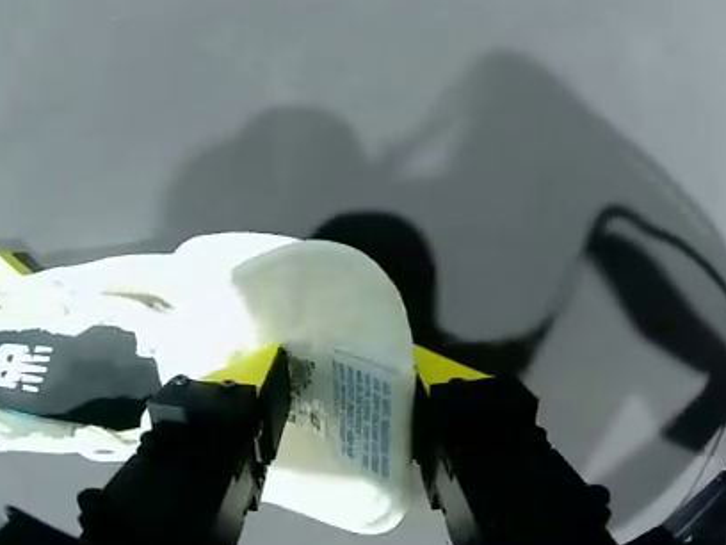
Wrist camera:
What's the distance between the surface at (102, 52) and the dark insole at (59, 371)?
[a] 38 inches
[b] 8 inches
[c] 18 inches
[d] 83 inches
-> b
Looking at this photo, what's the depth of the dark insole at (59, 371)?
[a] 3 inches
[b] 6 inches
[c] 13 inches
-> b
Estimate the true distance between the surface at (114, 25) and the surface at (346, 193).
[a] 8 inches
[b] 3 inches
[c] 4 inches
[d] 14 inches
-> a
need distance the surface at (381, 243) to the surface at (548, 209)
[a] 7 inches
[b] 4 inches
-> b
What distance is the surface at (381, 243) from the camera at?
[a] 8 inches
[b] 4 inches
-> a
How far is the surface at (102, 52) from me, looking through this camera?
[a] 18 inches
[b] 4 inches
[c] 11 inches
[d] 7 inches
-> d
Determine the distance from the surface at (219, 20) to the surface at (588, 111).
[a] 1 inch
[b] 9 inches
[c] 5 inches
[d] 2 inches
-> b
